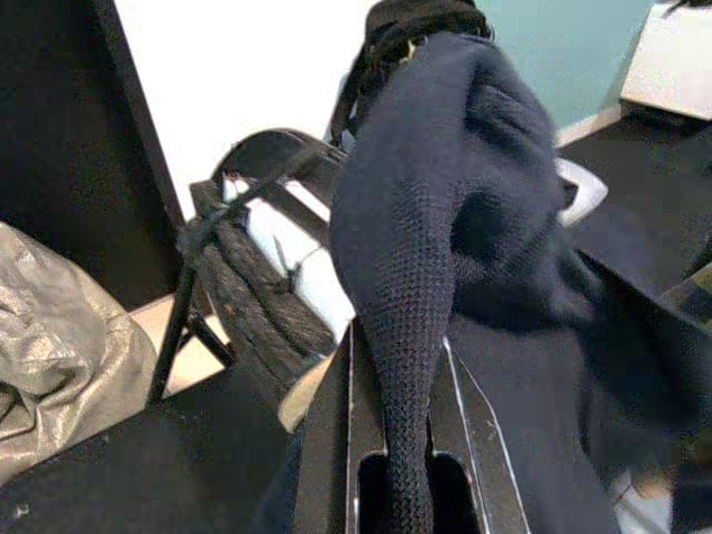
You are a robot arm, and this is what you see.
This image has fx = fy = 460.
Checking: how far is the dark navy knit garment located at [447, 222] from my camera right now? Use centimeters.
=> 8.2
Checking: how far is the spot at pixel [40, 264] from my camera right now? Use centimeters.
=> 74.2
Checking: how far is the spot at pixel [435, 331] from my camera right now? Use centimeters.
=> 7.4
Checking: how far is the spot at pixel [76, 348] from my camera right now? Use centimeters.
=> 69.5
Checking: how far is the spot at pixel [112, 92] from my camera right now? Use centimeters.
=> 84.9
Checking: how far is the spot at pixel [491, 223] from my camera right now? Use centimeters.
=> 11.0
